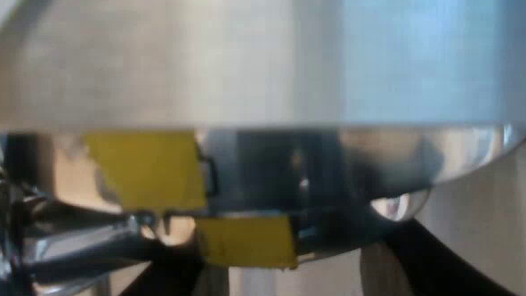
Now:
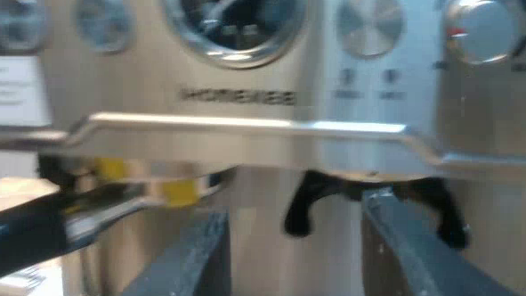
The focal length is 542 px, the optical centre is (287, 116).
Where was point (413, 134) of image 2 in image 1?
out of view
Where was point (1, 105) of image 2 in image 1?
out of view
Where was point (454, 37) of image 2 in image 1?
out of view
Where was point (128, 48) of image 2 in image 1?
out of view
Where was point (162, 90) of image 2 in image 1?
out of view
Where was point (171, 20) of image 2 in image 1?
out of view
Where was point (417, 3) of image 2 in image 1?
out of view
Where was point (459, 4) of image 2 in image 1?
out of view
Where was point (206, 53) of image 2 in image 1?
out of view
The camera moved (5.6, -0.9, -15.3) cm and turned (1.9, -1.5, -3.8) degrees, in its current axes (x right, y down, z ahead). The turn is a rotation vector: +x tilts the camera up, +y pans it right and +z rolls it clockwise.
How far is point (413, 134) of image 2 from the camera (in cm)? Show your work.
Same point in image 1: out of view, so can't triangulate
Depth ~ 17.1 cm
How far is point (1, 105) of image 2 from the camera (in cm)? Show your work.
Same point in image 1: out of view, so can't triangulate
Depth ~ 19.6 cm
